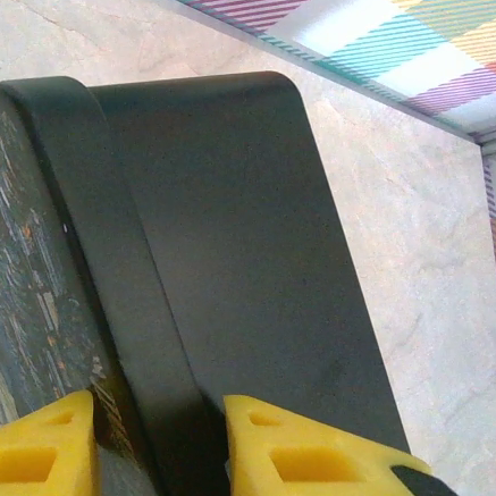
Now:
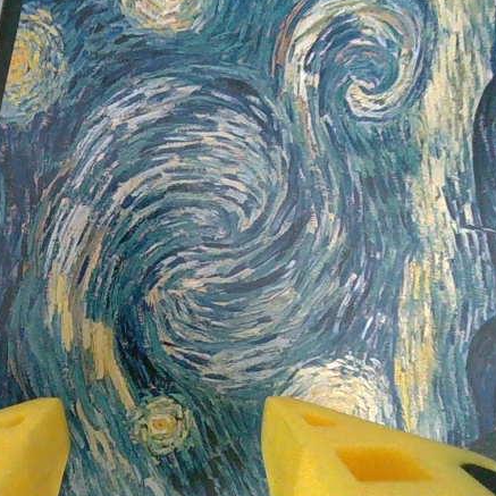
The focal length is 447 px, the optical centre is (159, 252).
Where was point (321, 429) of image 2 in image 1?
on the gripper
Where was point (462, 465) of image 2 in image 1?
on the gripper
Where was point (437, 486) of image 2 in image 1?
on the gripper
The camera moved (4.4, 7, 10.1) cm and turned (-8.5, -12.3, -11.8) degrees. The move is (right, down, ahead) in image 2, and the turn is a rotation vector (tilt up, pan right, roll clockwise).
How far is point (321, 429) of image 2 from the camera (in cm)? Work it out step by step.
Match in image 1: it moves with the camera, so can't triangulate
Depth by eye: about 7.5 cm
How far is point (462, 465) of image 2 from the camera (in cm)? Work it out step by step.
Match in image 1: it moves with the camera, so can't triangulate
Depth by eye: about 6.3 cm
